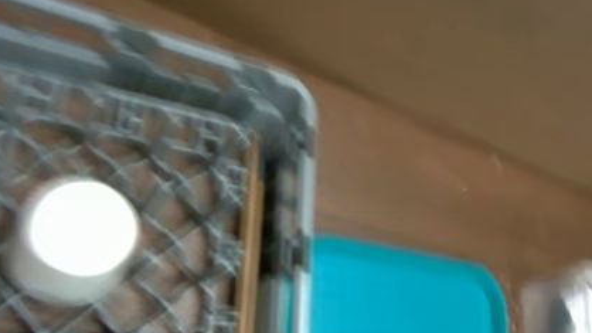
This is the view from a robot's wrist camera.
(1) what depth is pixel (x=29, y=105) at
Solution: 38.6 cm.
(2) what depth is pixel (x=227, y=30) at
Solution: 50.3 cm.
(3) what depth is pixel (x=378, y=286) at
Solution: 48.8 cm.
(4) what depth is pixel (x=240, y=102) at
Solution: 42.6 cm.
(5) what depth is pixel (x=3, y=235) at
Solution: 34.6 cm.
